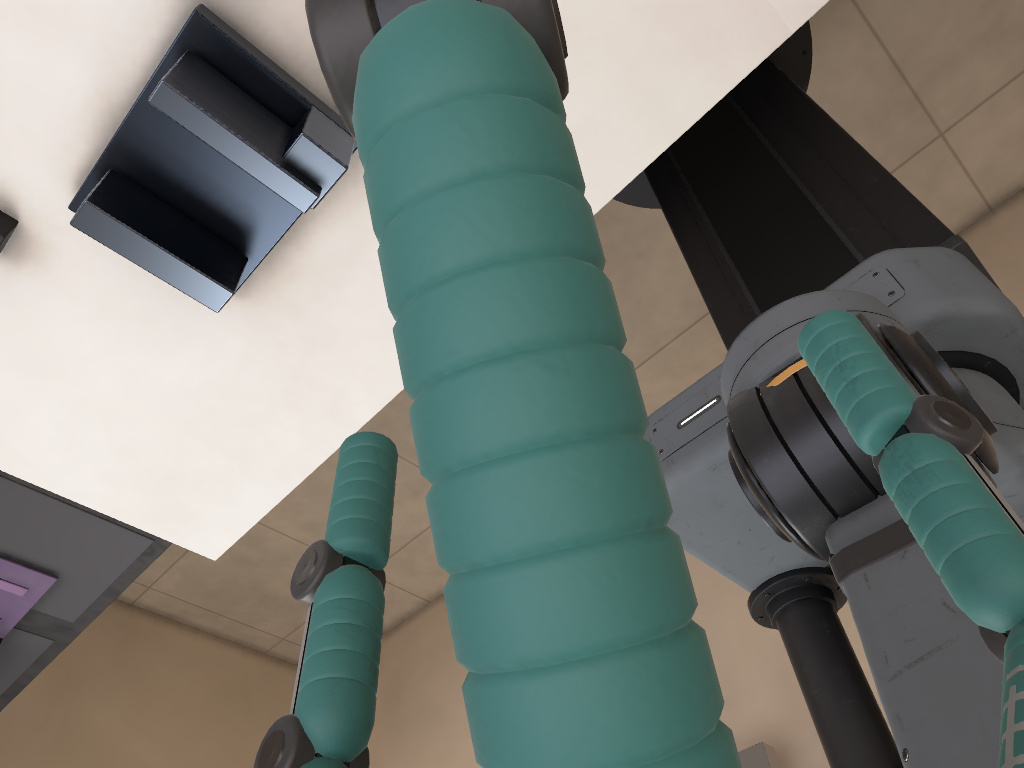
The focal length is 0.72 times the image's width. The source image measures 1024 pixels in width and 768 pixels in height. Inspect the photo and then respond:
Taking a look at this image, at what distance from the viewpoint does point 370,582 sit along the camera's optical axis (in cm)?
16.6

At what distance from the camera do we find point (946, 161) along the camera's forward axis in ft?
5.294

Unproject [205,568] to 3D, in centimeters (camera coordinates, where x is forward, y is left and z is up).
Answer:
(236.4, 97.8, -58.9)

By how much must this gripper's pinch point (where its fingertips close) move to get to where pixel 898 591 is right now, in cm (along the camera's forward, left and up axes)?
(12.0, -14.3, -10.6)

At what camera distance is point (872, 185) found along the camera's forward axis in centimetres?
85.4

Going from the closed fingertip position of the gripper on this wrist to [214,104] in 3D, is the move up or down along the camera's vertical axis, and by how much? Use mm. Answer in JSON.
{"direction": "up", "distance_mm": 164}

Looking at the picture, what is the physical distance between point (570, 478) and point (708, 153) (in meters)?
1.204

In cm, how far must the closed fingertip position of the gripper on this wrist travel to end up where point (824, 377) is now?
6.7

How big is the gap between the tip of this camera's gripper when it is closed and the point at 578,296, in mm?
129

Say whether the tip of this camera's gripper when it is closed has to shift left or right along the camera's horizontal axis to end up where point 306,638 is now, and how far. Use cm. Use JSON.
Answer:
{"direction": "left", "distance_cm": 5.5}

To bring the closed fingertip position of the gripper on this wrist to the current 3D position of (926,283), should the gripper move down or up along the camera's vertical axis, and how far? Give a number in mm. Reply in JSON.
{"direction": "up", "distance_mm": 43}

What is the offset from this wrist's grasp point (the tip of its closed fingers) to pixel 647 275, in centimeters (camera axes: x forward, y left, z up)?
(158.0, -31.0, 23.3)

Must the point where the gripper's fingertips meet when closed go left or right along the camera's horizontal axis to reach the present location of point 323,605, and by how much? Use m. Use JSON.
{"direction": "left", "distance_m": 0.051}

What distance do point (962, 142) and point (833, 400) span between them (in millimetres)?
1751

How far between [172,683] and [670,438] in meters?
2.382

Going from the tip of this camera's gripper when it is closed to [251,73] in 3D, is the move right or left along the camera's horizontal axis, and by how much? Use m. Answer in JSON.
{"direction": "left", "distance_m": 0.198}

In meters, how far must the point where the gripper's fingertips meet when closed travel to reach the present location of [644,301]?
1.667

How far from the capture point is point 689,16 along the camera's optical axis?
0.545 meters

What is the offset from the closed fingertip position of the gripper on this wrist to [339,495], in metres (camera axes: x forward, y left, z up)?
(0.010, 0.053, -0.051)

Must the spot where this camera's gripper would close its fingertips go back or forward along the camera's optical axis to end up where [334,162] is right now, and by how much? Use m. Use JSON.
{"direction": "forward", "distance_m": 0.351}
